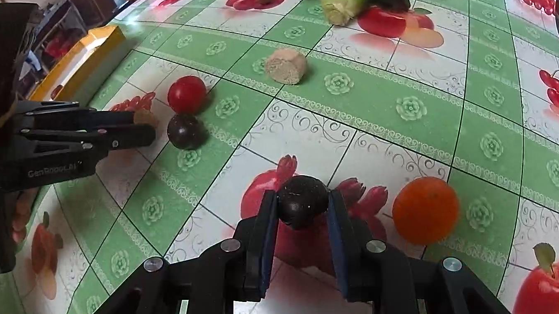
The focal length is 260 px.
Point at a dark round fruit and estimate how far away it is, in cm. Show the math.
Pixel: (303, 199)
Edge pixels: (284, 182), (316, 217)
Size in pixels = √((316 − 284)² + (217 − 182)²) = 47 px
Actual size ≈ 2.2 cm
Distance from the camera = focal length × actual size ÷ size in pixels = 260 × 2.2 ÷ 47 = 12.2 cm
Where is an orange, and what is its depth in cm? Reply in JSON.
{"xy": [426, 209], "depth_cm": 10.5}
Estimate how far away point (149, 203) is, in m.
0.157
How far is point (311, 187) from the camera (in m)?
0.116
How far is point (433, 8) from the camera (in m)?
0.238
